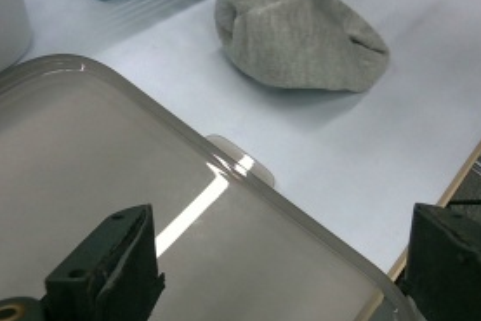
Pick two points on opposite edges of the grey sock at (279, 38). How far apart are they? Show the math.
Real size: about 11.1 cm
Opposite edges: (220, 36), (384, 44)
Size in the image = sqrt((384 - 220)^2 + (44 - 36)^2) = 164 px
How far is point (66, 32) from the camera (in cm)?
21.6
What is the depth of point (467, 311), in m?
0.074
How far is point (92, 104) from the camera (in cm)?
19.4
